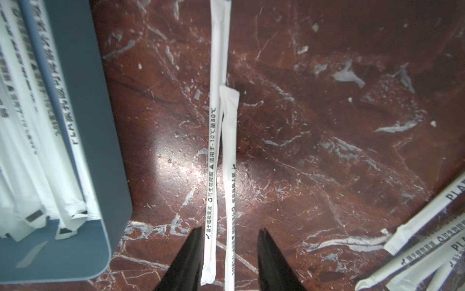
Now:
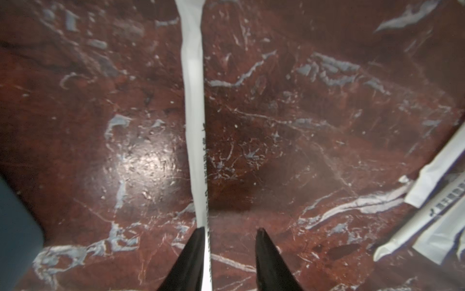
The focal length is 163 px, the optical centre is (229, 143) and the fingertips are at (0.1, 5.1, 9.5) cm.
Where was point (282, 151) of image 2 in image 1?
[301, 192]
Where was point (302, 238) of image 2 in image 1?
[302, 257]
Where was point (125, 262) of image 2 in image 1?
[174, 244]
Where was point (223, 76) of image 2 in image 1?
[274, 139]
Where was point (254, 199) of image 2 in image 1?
[274, 220]
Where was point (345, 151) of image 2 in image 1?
[344, 202]
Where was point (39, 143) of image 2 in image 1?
[152, 155]
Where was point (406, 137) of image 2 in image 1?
[389, 202]
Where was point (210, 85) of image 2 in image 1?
[264, 143]
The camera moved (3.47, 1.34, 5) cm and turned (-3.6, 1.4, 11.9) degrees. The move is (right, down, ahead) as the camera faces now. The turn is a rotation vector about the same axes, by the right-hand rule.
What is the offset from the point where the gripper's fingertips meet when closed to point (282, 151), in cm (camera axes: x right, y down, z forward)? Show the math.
In image 1: (301, 192)
Lens distortion: small, but non-square pixels can throw off triangulation
Estimated depth ≈ 10.2 cm
Right of the camera = (x - centre x) × depth / focal length = (282 - 229) × 10.2 / 163 = 3.3 cm
Down from the camera = (y - centre y) × depth / focal length = (151 - 143) × 10.2 / 163 = 0.5 cm
From the fingertips = (right, down, depth) - fingertips = (3.3, 0.5, 10.2) - (0.1, 5.1, 9.5) = (3.2, -4.6, 0.7) cm
Is that point where the fingertips would close? no
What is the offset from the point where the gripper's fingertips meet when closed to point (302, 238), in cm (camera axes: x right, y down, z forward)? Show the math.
In image 1: (302, 257)
Lens distortion: small, but non-square pixels can throw off triangulation
Estimated depth ≈ 12.6 cm
Right of the camera ≈ 5.7 cm
Down from the camera ≈ 6.8 cm
From the fingertips = (right, down, depth) - fingertips = (5.7, 6.8, 12.6) - (0.1, 5.1, 9.5) = (5.6, 1.7, 3.1) cm
Is that point where the fingertips would close? no
